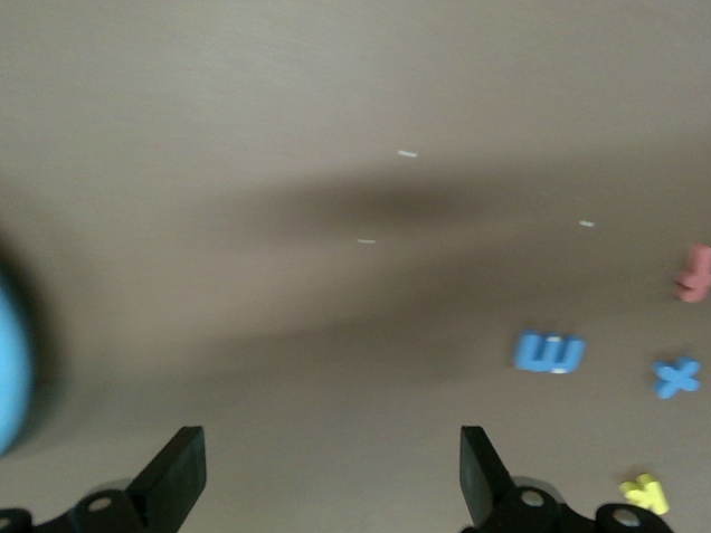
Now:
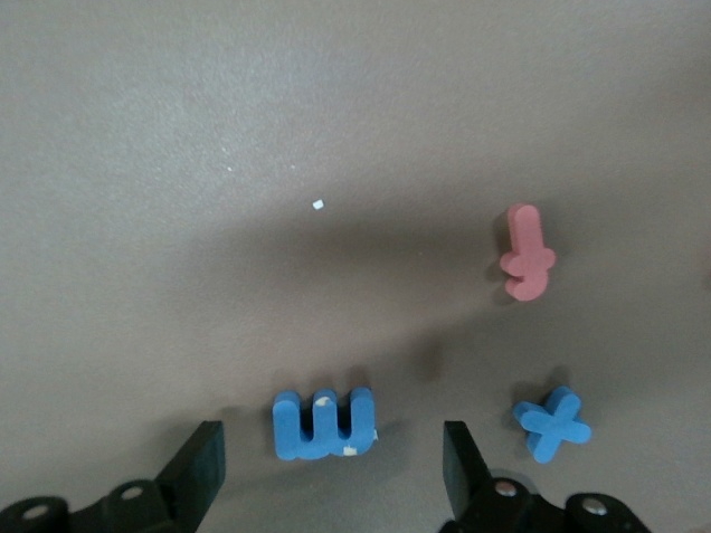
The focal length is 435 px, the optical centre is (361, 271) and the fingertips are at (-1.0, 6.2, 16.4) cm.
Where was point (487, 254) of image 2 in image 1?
[669, 268]
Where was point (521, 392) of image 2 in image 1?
[660, 354]
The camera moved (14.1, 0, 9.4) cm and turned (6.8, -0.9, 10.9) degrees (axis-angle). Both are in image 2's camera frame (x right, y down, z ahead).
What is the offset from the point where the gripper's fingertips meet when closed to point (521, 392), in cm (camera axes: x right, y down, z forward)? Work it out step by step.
In image 1: (660, 354)
Lens distortion: small
Corrected for the turn = (660, 354) rotated by (-6.8, 0.9, -10.9) degrees = (693, 348)
Shift in x = 693 − 521 = 172 px
Pixels from centre = 693 − 361 = 332 px
Depth = (focal length × move right − pixels from centre × move ahead) ÷ shift = (435 × 14.1 − 332 × 9.4) ÷ 172 = (6133.5 − 3120.8) ÷ 172 = 3012.7 ÷ 172 = 17.5 cm
Right of the camera = (x − centre x) × depth ÷ focal length = (521 − 361) × 17.5 ÷ 435 = 6.4 cm
Down from the camera = (y − centre y) × depth ÷ focal length = (392 − 271) × 17.5 ÷ 435 = 4.9 cm
From the fingertips = (right, down, depth) − fingertips = (6.4, 4.9, 17.5) − (-1.0, 6.2, 16.4) = (7.4, -1.3, 1.1) cm
Between the fingers? no
